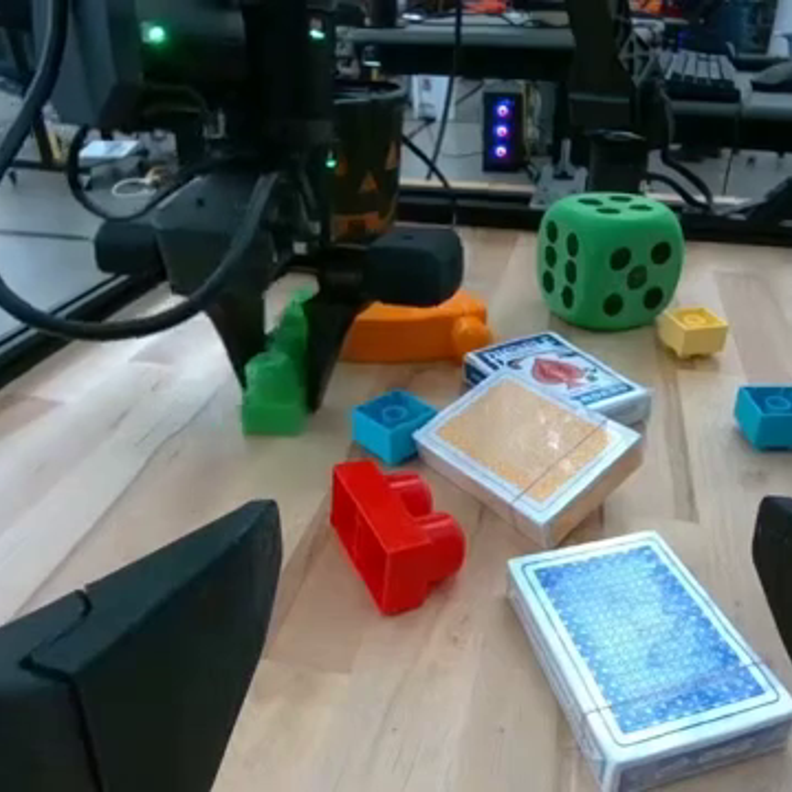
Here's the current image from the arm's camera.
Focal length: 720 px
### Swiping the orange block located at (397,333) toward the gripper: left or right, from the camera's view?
right

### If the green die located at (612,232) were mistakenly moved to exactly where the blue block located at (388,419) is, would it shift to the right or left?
left

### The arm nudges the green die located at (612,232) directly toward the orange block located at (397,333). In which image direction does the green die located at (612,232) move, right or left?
left

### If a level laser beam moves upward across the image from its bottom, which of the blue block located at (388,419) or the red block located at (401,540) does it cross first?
the red block

